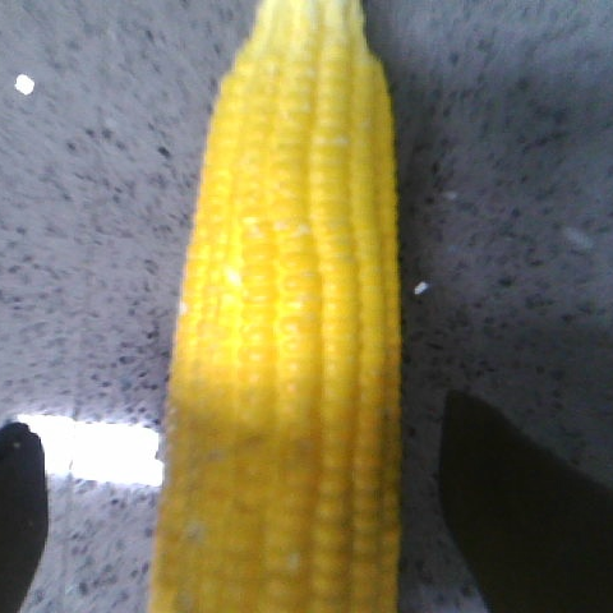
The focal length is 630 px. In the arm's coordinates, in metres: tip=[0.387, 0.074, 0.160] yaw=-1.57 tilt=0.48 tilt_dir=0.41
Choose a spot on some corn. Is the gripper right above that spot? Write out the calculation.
Corn: pixel (282, 344)
Where the gripper would land: (250, 464)
Error right in the image ≈ 0.006 m
Error up in the image ≈ 0.022 m
Image right, in the arm's axes = (cos(yaw), sin(yaw)) = (cos(-1.57), sin(-1.57)) = (0.001, -1.000)
Image up, in the arm's axes = (-sin(yaw), cos(yaw)) = (1.000, 0.001)
Move = error right × image right + error up × image up = 0.006 × (0.001, -1.000) + 0.022 × (1.000, 0.001) = (0.022, -0.006) m
Goal = tip + move = (0.387, 0.074) + (0.022, -0.006) = (0.409, 0.068) m
Distance to move = √(0.022² + (-0.006)²) = 0.023 m
Lined up (within 0.02 m)? 0.023 ≥ 0.02, so no
